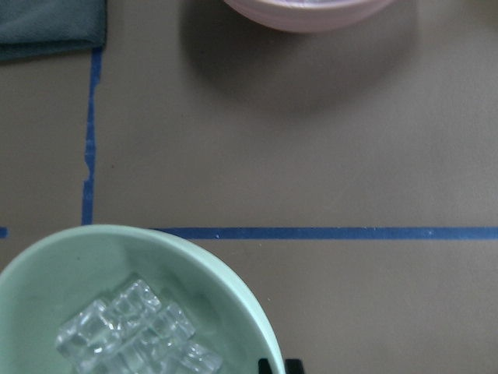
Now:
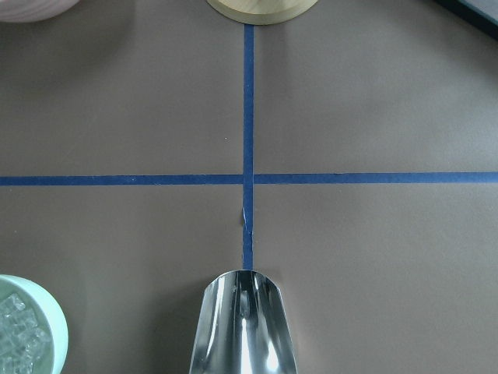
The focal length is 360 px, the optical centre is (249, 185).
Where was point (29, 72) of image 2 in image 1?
[281, 95]
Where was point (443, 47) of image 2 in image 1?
out of view
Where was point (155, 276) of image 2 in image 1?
[467, 361]
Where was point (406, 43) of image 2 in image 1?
out of view
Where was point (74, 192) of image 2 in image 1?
[349, 248]
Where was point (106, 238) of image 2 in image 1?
[397, 310]
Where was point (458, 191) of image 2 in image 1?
out of view
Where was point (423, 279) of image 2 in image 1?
out of view
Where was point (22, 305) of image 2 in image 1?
out of view
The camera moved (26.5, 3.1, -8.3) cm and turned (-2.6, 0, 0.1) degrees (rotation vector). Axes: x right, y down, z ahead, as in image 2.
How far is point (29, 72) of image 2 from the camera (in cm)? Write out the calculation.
In image 1: (281, 95)
Lens distortion: small
With the camera's turn undone = (281, 95) rotated by (2.6, 0, -0.1) degrees = (281, 77)
Parallax in x = 281 - 29 = 252 px
Pixels from centre = 281 - 249 = 32 px
Depth = (focal length · move right - pixels from centre · move ahead) / parallax = (360 · 26.5 - 32 · (-8.3)) / 252 = (9540 - (-265.6)) / 252 = 9805.6 / 252 = 38.9 cm
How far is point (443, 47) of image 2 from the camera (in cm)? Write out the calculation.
In image 1: out of view, so can't triangulate
Depth by eye ≈ 35.3 cm
